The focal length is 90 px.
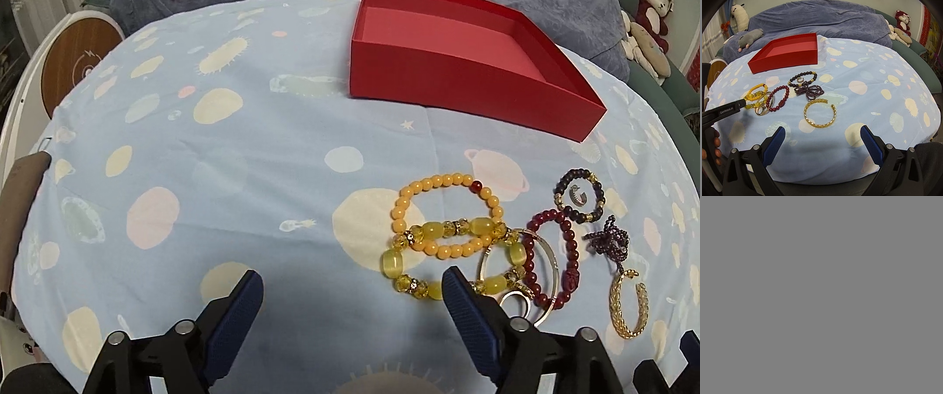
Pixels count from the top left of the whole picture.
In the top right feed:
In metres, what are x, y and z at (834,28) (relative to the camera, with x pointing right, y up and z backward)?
(0.129, 0.830, -0.825)

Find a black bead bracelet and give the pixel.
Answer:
[803, 80]

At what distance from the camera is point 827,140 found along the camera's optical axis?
13.8cm

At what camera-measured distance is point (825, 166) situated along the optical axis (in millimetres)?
114

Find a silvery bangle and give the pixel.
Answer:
[762,111]

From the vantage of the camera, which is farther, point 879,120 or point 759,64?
point 759,64

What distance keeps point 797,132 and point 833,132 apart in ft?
0.193

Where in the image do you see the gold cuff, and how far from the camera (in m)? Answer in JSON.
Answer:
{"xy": [820, 113], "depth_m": 0.168}

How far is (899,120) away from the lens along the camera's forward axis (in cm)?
14.9

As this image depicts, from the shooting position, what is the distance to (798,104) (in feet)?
0.589

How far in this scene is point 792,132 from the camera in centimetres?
14.6

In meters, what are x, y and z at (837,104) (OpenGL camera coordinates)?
(0.027, -0.006, -0.179)

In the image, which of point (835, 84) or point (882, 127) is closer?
point (882, 127)

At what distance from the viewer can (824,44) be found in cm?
34.4

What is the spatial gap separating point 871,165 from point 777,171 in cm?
14.9

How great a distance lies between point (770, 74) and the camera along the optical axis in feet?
0.796

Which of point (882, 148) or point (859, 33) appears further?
point (859, 33)

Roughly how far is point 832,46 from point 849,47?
8.8 centimetres

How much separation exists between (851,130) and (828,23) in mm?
1304

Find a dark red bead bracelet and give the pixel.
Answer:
(779,98)

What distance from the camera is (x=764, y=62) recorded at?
229mm

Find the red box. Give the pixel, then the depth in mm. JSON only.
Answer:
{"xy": [786, 54], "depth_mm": 224}
